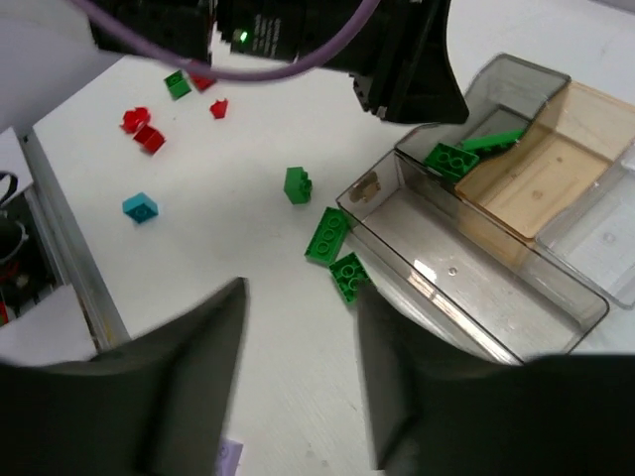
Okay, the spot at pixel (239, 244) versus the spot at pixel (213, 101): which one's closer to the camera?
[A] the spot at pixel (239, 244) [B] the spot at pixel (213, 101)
[A] the spot at pixel (239, 244)
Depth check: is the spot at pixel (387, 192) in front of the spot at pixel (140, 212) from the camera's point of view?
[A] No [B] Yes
[B] Yes
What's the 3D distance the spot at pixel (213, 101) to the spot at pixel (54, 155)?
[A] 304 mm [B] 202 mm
[A] 304 mm
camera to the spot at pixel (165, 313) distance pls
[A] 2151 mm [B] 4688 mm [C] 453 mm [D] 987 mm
[C] 453 mm
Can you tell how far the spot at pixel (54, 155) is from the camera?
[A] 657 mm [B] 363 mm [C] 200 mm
[A] 657 mm
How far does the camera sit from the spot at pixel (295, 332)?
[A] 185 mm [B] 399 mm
[B] 399 mm
